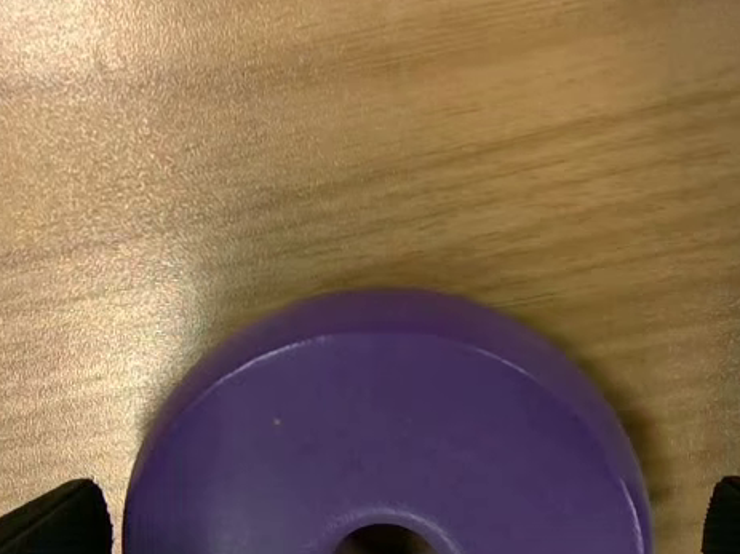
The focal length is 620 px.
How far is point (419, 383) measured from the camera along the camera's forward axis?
8.1cm

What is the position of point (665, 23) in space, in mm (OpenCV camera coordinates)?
(44, -38, 90)

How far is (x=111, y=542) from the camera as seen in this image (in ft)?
0.323

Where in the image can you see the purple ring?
(381, 444)

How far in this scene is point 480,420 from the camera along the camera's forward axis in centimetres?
8.1

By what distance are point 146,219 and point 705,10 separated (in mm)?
92

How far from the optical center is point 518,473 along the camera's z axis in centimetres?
8.2

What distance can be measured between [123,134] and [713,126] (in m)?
0.091

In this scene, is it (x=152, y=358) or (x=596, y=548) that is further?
(x=152, y=358)

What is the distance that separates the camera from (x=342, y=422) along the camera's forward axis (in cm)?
8.3

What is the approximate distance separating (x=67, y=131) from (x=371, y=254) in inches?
2.05

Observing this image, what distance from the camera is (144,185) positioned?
101mm

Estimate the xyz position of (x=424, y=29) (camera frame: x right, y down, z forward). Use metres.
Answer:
(0.008, -0.037, 0.093)

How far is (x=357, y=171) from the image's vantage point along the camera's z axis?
0.098 metres

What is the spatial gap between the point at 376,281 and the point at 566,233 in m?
0.031

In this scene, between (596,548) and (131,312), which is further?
(131,312)

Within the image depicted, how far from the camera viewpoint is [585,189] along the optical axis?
0.311 ft
